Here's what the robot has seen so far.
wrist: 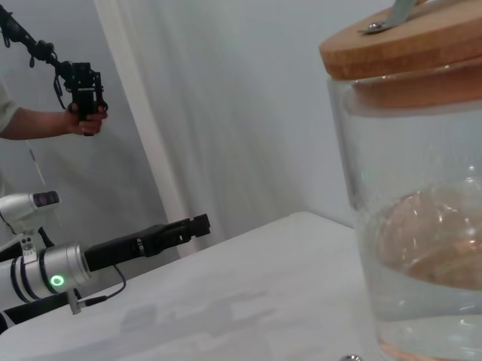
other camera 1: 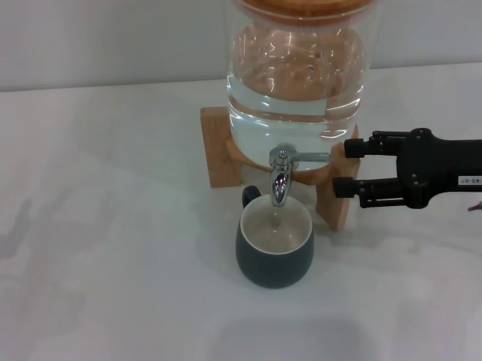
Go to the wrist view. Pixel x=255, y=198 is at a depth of 102.0 cm.
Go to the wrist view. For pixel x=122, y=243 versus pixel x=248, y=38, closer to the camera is pixel x=122, y=243.
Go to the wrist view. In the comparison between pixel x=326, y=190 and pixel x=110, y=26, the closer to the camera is pixel x=326, y=190.
